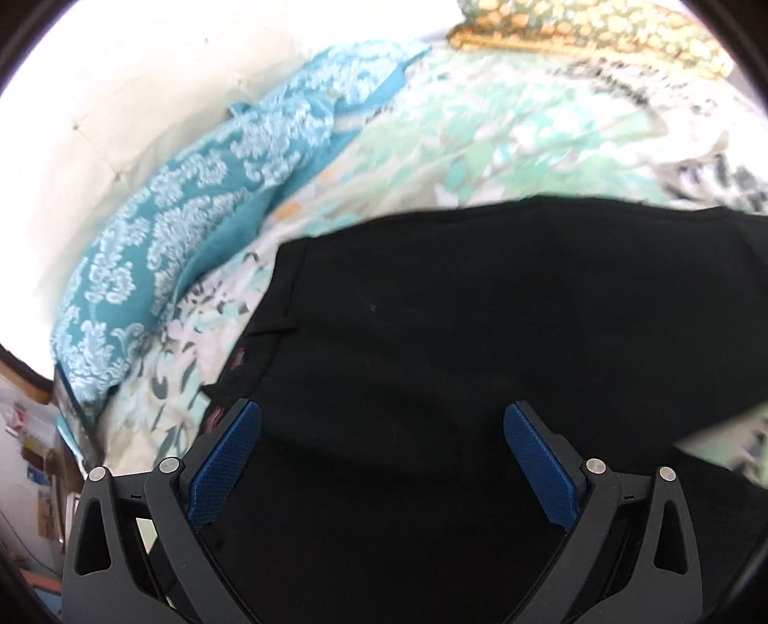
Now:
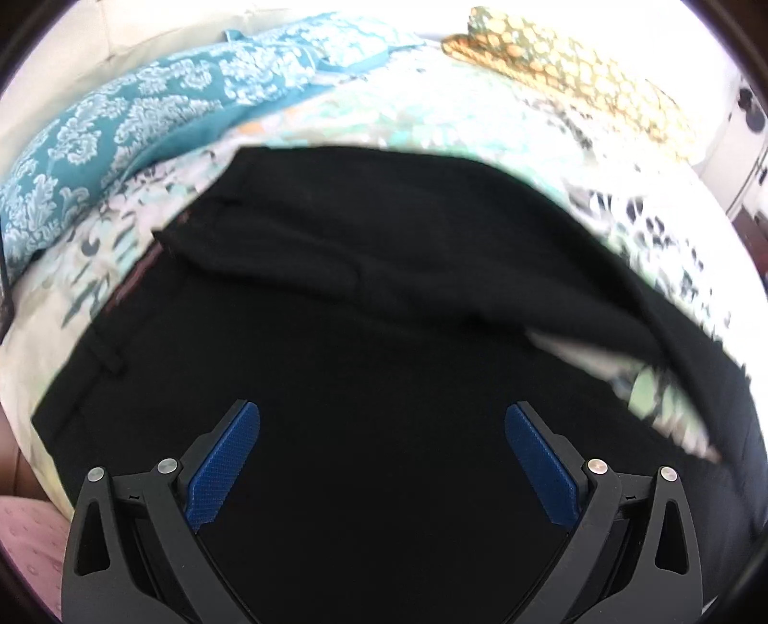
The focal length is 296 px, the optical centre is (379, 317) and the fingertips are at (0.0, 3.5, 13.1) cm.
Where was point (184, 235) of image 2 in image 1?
[240, 390]
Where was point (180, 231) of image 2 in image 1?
[235, 382]
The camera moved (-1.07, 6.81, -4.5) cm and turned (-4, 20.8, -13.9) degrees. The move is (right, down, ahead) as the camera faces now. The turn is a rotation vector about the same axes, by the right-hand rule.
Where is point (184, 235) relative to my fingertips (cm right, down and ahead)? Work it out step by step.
In image 1: (240, 390)
Lens distortion: too large to triangulate
Depth by eye ≈ 18.0 cm
Right of the camera ≈ -14.6 cm
Down from the camera ≈ -6.1 cm
Offset = (right, down, depth) - fingertips = (-14.6, -6.1, 18.0) - (0.0, 3.5, 13.1) = (-14.6, -9.6, 4.9) cm
Would the fingertips close on that exact spot? no
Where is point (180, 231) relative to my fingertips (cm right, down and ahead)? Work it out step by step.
In image 1: (235, 382)
Lens distortion: too large to triangulate
Depth by eye ≈ 18.5 cm
Right of the camera ≈ -15.5 cm
Down from the camera ≈ -6.7 cm
Offset = (right, down, depth) - fingertips = (-15.5, -6.7, 18.5) - (0.0, 3.5, 13.1) = (-15.5, -10.2, 5.4) cm
Would the fingertips close on that exact spot? no
